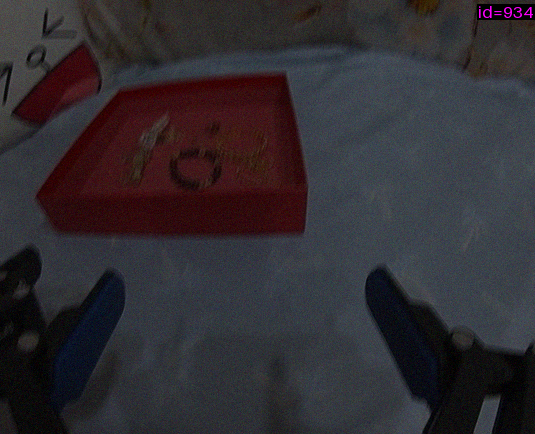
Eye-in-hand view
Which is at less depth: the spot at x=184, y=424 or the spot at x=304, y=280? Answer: the spot at x=184, y=424
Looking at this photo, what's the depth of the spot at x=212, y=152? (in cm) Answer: approx. 35.4 cm
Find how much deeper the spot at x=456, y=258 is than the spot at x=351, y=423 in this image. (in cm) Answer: approx. 7.9 cm
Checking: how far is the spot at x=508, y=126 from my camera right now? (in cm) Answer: approx. 33.8 cm
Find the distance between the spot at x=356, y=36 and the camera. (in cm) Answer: approx. 46.1 cm
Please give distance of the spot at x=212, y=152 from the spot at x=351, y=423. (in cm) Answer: approx. 30.1 cm
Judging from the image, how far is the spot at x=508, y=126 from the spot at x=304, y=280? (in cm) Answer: approx. 36.7 cm
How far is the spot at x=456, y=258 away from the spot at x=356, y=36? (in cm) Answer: approx. 40.6 cm
